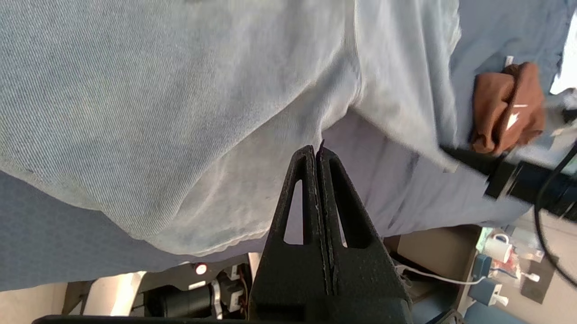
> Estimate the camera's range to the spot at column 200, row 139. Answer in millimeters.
209 millimeters
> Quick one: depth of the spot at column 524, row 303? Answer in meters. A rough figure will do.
1.35 meters
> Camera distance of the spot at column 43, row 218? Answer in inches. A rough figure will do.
9 inches
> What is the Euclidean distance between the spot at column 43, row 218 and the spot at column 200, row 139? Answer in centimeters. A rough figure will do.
13 centimeters
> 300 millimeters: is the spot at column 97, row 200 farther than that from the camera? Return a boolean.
false
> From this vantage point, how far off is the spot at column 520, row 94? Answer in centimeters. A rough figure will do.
62 centimeters
